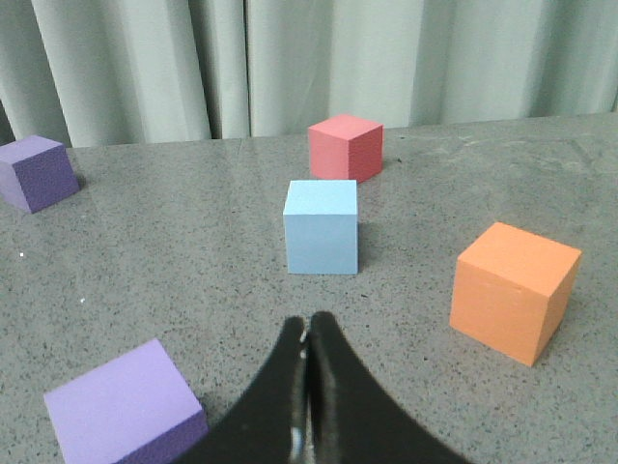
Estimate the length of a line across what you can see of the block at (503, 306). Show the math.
True size ≈ 8.3 cm
Edge pixels: (489, 346), (529, 233)
Size in the image = √((529 - 489)² + (346 - 233)²) = 120 px
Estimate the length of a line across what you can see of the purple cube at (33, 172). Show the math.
True size ≈ 7.9 cm
Edge pixels: (21, 140), (46, 206)
Size in the image = √((46 - 21)² + (206 - 140)²) = 71 px
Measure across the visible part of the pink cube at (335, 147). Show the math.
True size ≈ 8.3 cm
Edge pixels: (310, 146), (382, 149)
Size in the image = √((382 - 310)² + (149 - 146)²) = 72 px
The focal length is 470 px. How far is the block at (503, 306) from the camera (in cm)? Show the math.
Distance from the camera = focal length · true size / size in the image = 470 · 8.3 / 120 = 32.5 cm
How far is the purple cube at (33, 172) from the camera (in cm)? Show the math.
Distance from the camera = focal length · true size / size in the image = 470 · 7.9 / 71 = 52.3 cm
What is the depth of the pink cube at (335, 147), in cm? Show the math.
Distance from the camera = focal length · true size / size in the image = 470 · 8.3 / 72 = 54.2 cm
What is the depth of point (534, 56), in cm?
65.2
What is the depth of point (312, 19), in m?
0.633
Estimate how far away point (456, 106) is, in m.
0.720
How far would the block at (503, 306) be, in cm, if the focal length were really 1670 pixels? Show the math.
Distance from the camera = focal length · true size / size in the image = 1670 · 8.3 / 120 = 115.5 cm
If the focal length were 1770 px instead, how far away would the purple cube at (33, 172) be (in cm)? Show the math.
Distance from the camera = focal length · true size / size in the image = 1770 · 7.9 / 71 = 196.9 cm
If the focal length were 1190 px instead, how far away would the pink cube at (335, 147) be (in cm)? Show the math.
Distance from the camera = focal length · true size / size in the image = 1190 · 8.3 / 72 = 137.2 cm
